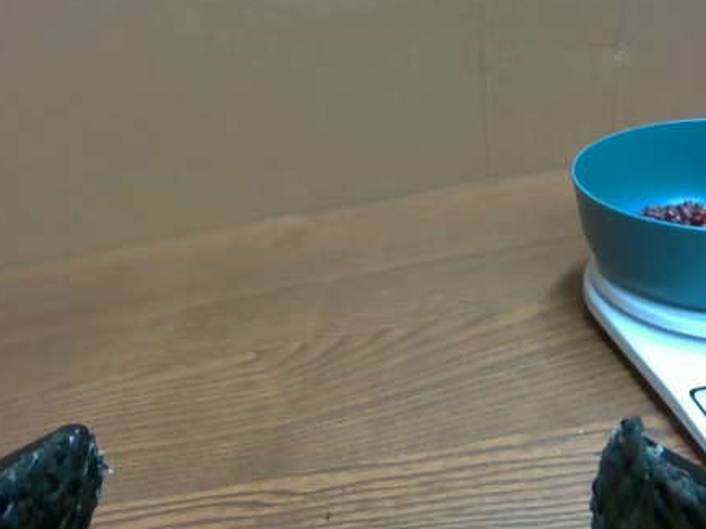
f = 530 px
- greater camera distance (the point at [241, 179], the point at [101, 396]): point at [241, 179]
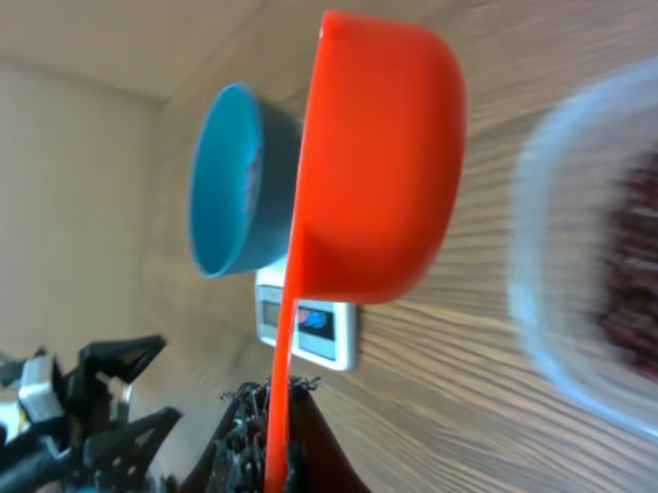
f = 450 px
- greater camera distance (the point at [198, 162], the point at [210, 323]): point at [210, 323]
